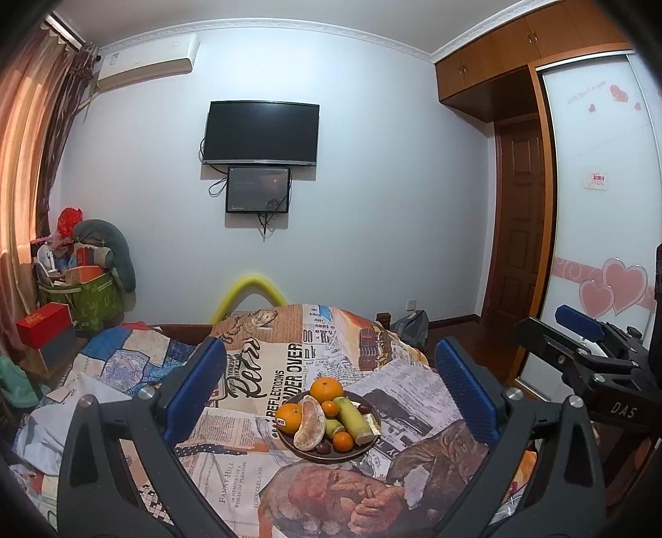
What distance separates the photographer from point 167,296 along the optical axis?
1493mm

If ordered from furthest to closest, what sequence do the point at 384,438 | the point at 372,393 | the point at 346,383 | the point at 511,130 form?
the point at 511,130 > the point at 346,383 > the point at 372,393 > the point at 384,438

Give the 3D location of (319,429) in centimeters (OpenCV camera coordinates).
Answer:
(-2.2, 27.9, 37.2)

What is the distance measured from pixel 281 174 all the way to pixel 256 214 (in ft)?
0.990

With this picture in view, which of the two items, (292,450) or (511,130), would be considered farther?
(511,130)

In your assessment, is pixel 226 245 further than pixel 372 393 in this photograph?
Yes

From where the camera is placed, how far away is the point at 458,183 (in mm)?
1967

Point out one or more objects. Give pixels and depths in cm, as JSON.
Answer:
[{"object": "fruit plate", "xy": [314, 455], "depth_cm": 33.3}]

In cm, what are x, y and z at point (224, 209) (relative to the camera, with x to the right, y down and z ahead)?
(-68.9, -37.3, 151.0)

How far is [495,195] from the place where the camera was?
2.009 metres

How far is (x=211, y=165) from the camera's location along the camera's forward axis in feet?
4.667

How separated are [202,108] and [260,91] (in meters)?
0.411

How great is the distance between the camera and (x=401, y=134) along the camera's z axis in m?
1.730

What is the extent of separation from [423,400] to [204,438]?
0.468 meters

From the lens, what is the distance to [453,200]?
1.981 m

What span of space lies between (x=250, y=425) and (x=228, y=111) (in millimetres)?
1657

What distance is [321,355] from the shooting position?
0.715 m

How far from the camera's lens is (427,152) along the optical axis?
1.823 meters
